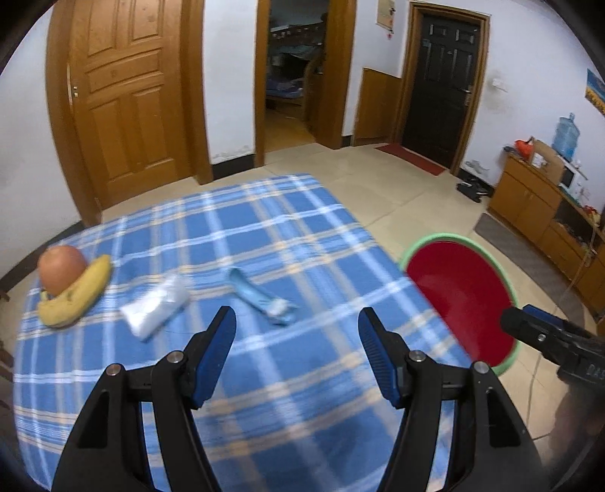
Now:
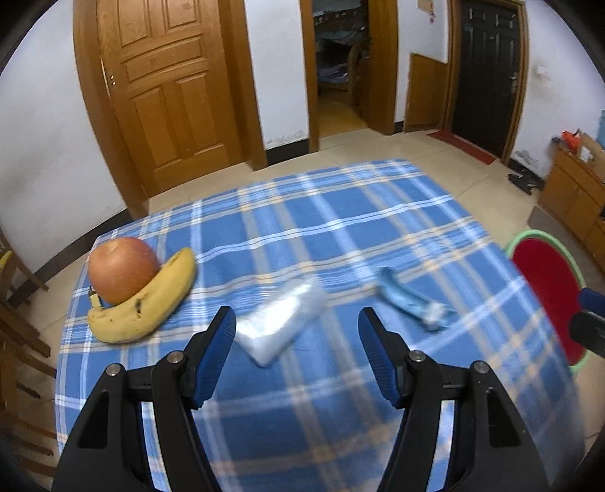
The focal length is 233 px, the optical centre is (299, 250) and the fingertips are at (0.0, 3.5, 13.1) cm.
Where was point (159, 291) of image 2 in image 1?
[83, 286]
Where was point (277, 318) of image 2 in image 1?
[150, 305]
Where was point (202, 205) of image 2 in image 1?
[127, 220]
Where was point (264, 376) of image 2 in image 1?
[144, 350]
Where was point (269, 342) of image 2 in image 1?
[144, 323]
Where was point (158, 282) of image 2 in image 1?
[82, 279]
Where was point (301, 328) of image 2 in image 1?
[171, 315]
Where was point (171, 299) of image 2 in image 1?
[90, 292]
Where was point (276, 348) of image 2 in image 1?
[150, 329]
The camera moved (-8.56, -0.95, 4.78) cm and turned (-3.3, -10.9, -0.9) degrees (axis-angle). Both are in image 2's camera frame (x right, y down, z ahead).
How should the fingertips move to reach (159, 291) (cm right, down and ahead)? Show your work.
In image 1: (83, 286)
Lens distortion: too large to triangulate
Estimated depth ≈ 16.6 cm
Right of the camera ≈ -11.6 cm
Down from the camera ≈ 3.4 cm
From the fingertips = (right, down, depth) - fingertips = (-11.6, 3.4, 16.6) - (0.0, 3.5, 13.1) = (-11.6, -0.1, 3.5) cm
Between the fingers? no
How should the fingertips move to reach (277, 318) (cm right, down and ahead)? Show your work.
In image 1: (150, 305)
Lens distortion: too large to triangulate
Estimated depth ≈ 15.2 cm
Right of the camera ≈ -1.5 cm
Down from the camera ≈ 4.6 cm
From the fingertips = (right, down, depth) - fingertips = (-1.5, 4.6, 15.2) - (0.0, 3.5, 13.1) = (-1.5, 1.1, 2.1) cm
Between the fingers? no
